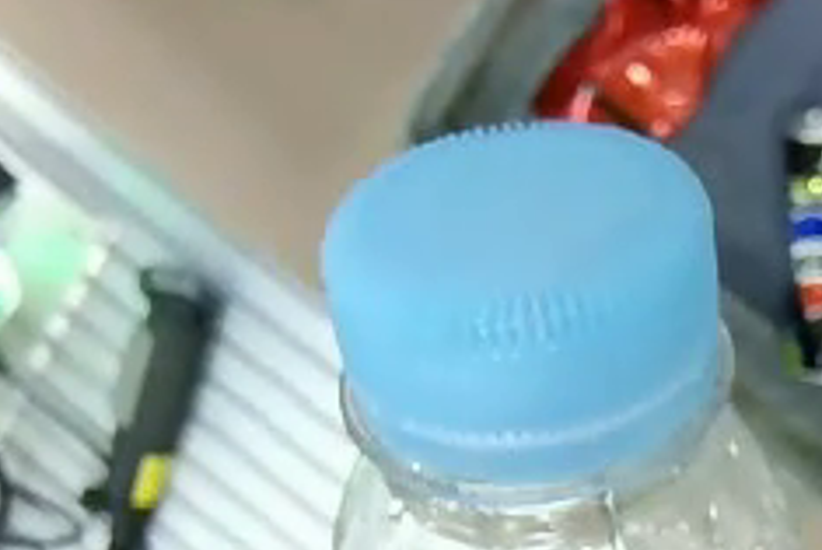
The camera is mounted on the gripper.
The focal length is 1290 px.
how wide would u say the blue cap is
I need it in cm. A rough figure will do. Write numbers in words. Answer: three centimetres
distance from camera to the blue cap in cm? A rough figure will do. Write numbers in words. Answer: nine centimetres
